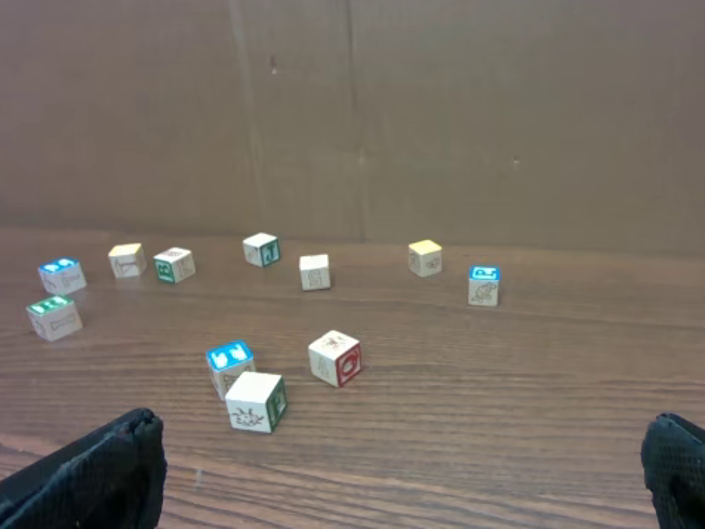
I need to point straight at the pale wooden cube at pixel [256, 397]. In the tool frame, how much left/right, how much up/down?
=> Shift 11.1 centimetres left and 15.4 centimetres down.
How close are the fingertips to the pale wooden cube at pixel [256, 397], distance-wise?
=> Estimated at 26.9 centimetres.
